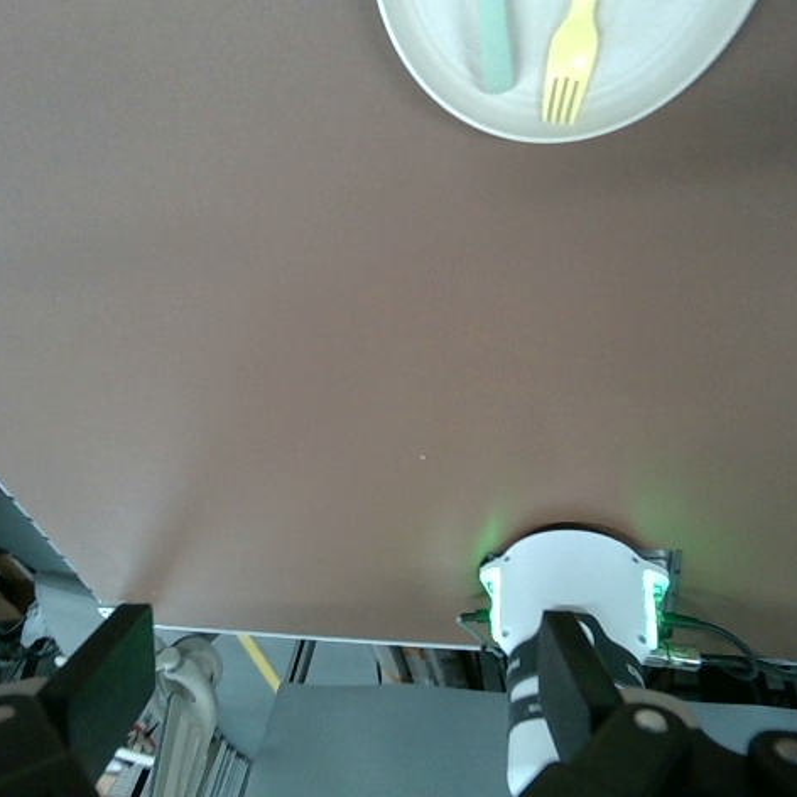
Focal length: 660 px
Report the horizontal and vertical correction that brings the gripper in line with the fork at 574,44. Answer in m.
right 0.113 m / up 0.242 m
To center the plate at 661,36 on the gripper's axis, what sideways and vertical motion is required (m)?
right 0.159 m / up 0.244 m
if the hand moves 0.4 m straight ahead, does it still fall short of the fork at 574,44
no
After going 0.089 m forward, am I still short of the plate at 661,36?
yes
